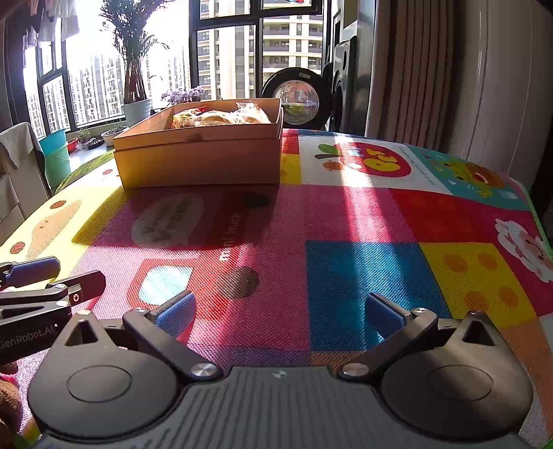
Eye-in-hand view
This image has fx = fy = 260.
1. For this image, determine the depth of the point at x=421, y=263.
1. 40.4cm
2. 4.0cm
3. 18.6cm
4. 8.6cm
3. 18.6cm
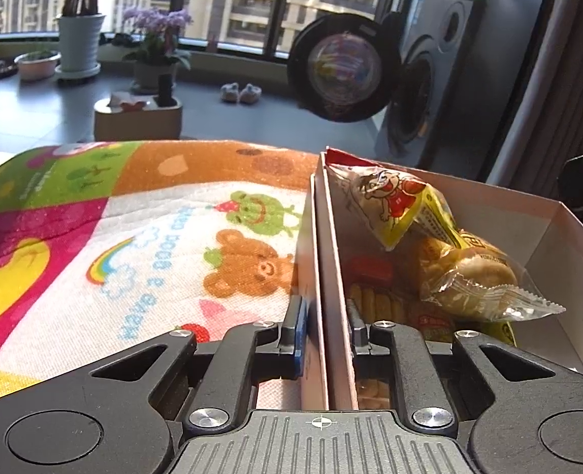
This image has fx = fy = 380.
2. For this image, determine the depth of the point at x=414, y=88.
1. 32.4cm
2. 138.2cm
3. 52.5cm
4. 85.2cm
2. 138.2cm
